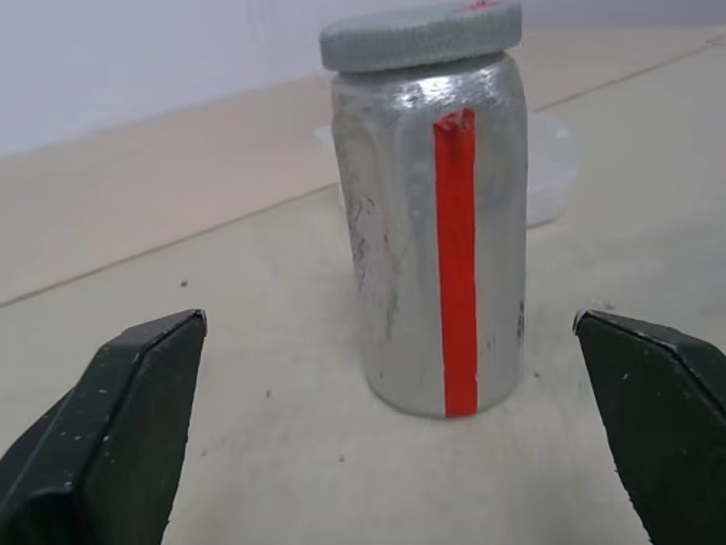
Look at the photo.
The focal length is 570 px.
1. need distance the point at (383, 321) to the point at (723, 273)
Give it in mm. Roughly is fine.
143
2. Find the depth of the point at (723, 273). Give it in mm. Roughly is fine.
219
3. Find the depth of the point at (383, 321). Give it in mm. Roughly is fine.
163
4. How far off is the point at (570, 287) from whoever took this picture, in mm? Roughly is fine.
223
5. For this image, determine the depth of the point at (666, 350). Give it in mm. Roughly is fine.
79
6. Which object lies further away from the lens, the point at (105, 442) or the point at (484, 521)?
point at (484, 521)
